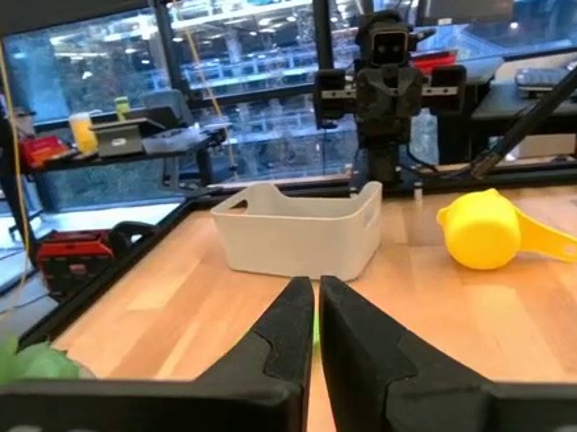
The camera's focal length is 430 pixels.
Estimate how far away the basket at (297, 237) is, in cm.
53.4
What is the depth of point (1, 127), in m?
2.076
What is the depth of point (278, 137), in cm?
344.9
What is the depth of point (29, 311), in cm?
232.8
